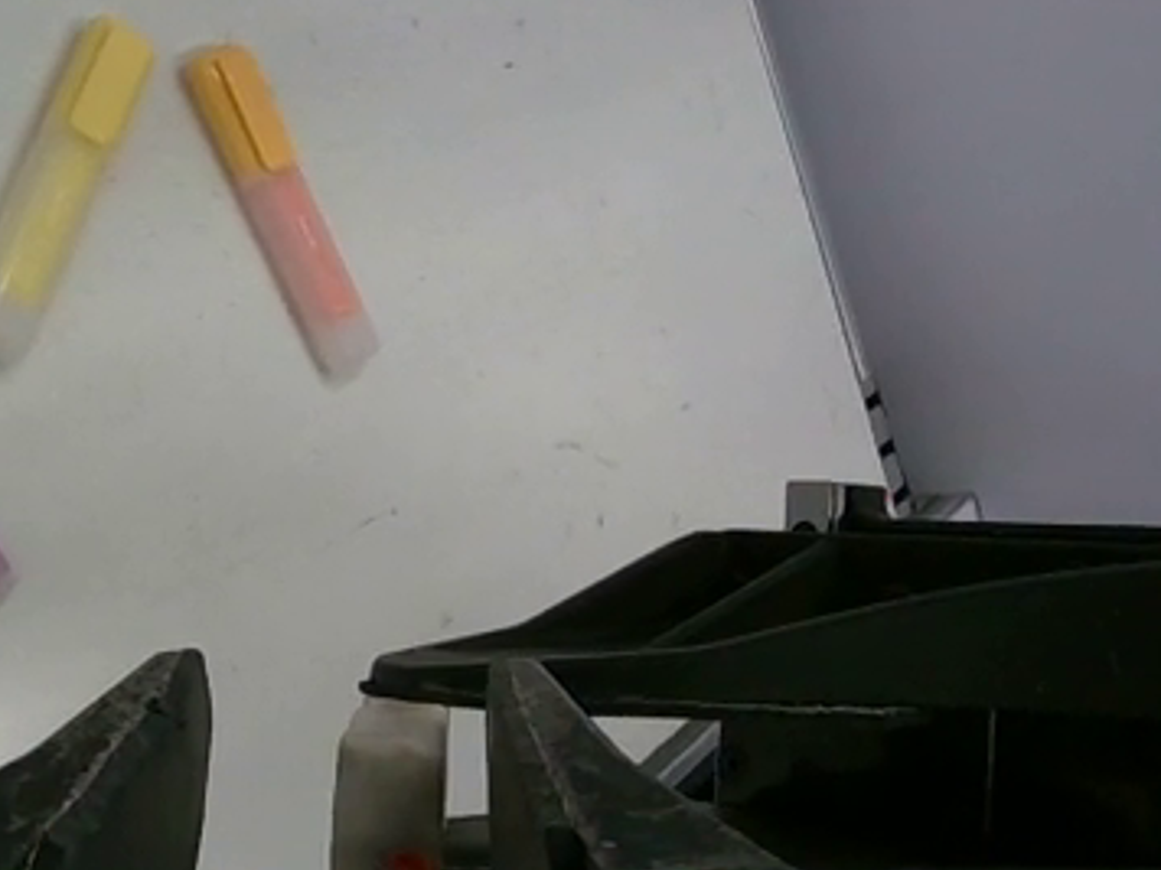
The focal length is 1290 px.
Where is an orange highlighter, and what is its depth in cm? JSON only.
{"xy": [229, 89], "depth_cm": 42.8}
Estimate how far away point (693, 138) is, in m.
0.61
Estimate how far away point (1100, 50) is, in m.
0.61
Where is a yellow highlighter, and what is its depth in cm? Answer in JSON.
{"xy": [92, 105], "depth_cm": 39.5}
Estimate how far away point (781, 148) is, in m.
0.67
